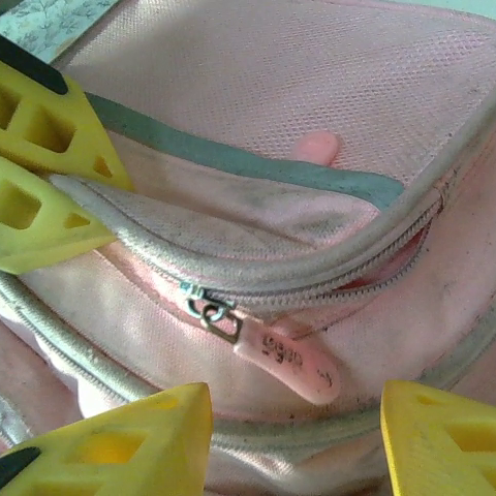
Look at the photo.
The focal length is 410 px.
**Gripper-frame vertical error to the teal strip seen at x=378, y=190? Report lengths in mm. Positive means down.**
-42

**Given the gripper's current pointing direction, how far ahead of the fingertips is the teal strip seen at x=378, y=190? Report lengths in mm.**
27

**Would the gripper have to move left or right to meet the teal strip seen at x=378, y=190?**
right

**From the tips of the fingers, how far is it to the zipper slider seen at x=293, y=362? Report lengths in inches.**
0.3

